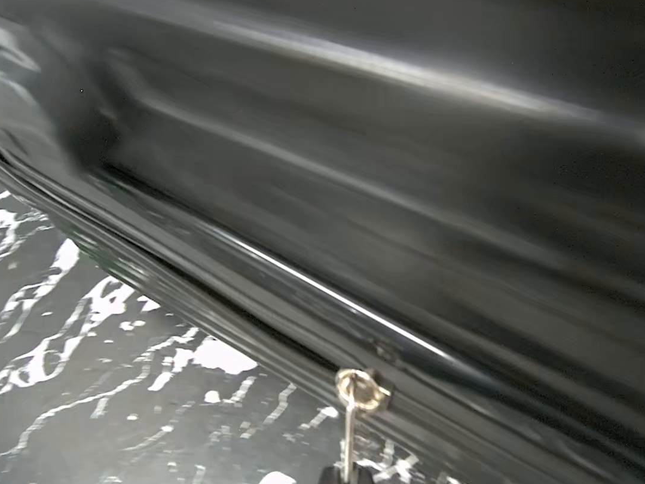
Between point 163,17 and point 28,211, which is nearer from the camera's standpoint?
point 163,17

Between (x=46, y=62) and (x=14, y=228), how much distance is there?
11.76 inches

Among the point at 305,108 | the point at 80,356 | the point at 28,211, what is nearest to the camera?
the point at 305,108

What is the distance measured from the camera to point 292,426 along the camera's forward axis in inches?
7.81

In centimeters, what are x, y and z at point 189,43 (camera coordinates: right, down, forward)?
(-1.8, -2.5, 5.8)

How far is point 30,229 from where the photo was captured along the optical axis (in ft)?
1.022

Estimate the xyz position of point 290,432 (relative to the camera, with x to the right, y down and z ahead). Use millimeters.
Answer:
(-15, 88, 197)

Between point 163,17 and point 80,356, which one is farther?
point 80,356

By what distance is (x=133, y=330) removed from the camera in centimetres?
24.6

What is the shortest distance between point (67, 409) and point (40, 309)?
2.88 inches

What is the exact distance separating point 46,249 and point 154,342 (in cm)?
12.2

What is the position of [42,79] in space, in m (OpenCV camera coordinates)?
(-0.049, -0.026, 0.075)

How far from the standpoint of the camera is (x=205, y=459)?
19.7 cm

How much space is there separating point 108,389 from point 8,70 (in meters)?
0.194

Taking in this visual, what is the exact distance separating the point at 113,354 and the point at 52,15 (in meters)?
0.209

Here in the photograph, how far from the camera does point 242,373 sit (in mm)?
219

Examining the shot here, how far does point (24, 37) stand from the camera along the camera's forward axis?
0.074 m

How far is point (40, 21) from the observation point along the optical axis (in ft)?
0.236

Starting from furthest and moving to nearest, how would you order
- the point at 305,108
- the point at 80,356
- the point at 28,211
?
the point at 28,211 > the point at 80,356 > the point at 305,108

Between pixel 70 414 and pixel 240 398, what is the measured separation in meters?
0.093

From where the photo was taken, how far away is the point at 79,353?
24.3cm

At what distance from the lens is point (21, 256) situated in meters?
0.297
